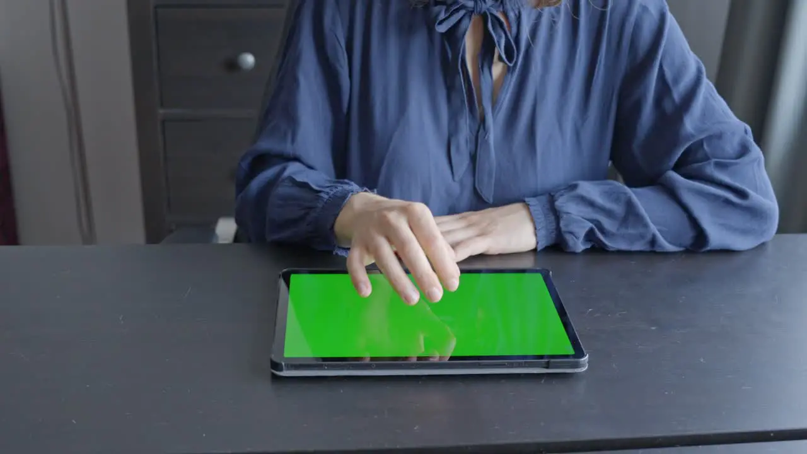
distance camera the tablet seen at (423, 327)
It's about 35.3in away.
